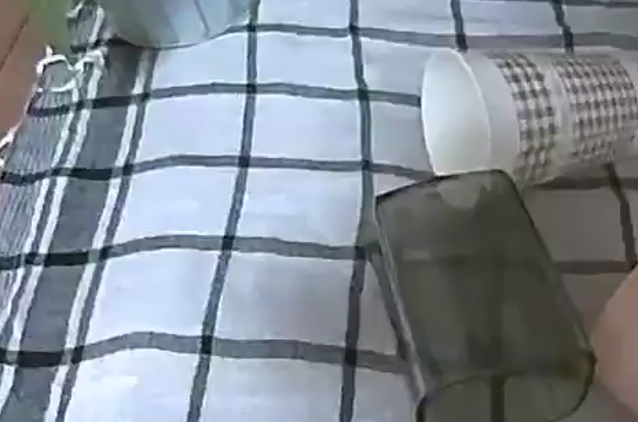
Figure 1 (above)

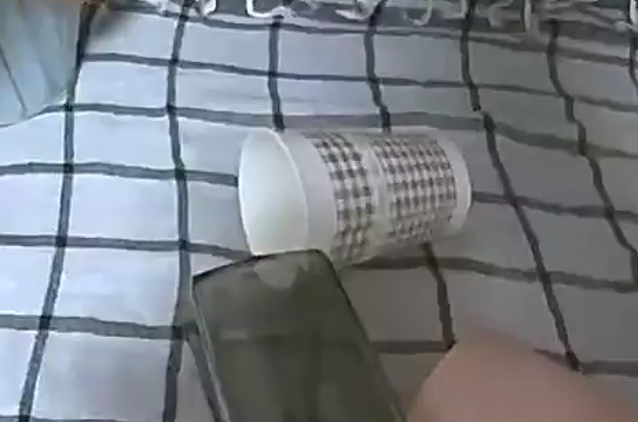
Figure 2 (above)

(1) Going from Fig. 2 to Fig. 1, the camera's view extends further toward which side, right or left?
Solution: Left.
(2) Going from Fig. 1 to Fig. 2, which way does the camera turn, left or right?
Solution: Right.
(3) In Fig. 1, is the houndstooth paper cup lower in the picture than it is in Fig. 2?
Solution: No.
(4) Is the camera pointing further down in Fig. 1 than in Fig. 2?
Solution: Yes.
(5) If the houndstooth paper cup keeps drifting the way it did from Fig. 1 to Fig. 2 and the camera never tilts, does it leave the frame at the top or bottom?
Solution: Bottom.
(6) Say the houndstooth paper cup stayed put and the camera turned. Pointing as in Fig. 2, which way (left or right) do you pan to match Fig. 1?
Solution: Left.
